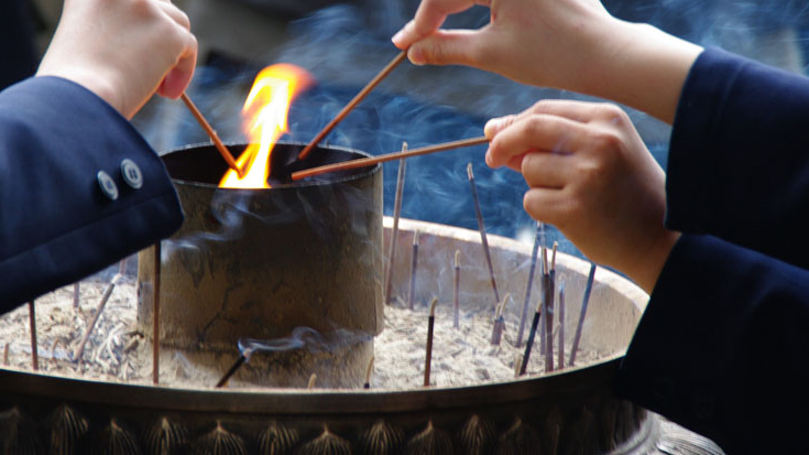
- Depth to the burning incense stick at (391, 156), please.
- 102.4 centimeters
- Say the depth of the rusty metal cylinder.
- 98.5 centimeters
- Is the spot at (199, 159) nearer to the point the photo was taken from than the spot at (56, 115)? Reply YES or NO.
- NO
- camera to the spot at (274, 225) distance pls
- 97.8 centimeters
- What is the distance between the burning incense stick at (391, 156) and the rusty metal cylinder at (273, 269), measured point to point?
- 11.0 centimeters
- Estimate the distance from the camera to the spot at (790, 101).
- 87.7 centimeters
